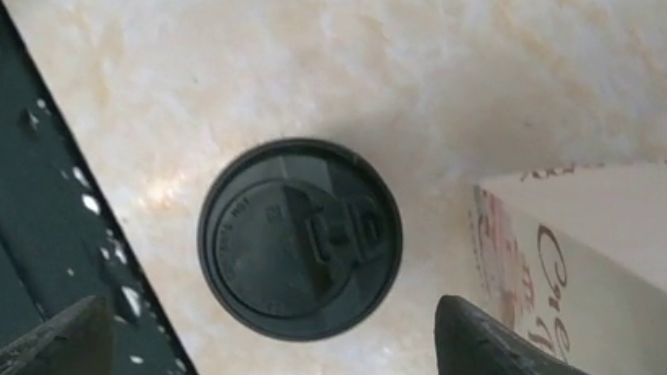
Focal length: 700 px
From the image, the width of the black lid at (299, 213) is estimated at 0.085 metres.
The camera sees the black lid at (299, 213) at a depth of 0.294 metres.
